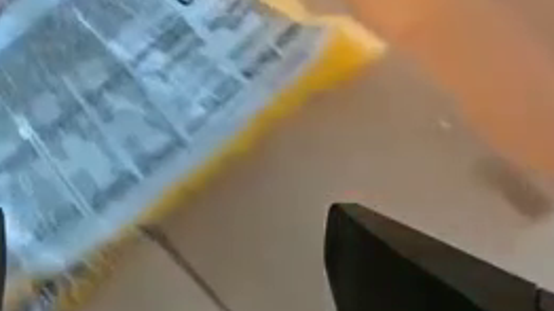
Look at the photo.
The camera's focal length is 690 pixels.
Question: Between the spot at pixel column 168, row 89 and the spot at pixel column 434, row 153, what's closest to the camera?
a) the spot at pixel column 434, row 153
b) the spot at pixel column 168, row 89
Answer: b) the spot at pixel column 168, row 89

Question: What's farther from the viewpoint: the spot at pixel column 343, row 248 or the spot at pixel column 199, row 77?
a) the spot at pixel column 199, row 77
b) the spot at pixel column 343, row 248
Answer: a) the spot at pixel column 199, row 77

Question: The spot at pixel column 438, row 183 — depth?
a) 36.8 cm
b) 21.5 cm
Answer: b) 21.5 cm

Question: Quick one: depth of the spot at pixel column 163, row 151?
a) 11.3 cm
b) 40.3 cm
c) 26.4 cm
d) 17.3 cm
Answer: d) 17.3 cm

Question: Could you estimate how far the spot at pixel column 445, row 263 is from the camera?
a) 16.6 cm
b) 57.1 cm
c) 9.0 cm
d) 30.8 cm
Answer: c) 9.0 cm

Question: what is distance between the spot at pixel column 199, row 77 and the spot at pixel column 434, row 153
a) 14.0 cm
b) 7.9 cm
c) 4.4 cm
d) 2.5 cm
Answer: b) 7.9 cm

